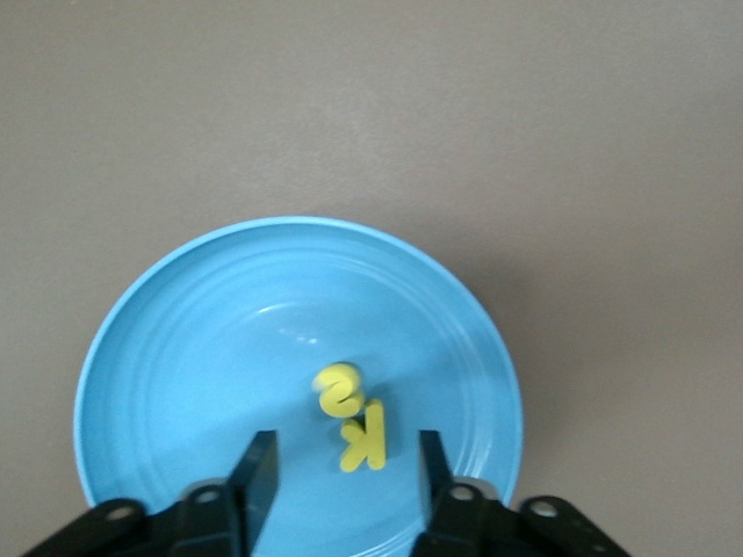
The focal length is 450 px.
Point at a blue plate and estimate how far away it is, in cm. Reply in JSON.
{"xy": [207, 354], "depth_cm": 21.2}
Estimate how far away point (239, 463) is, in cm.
13.4
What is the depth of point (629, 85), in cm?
21.1
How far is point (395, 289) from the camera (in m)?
0.207
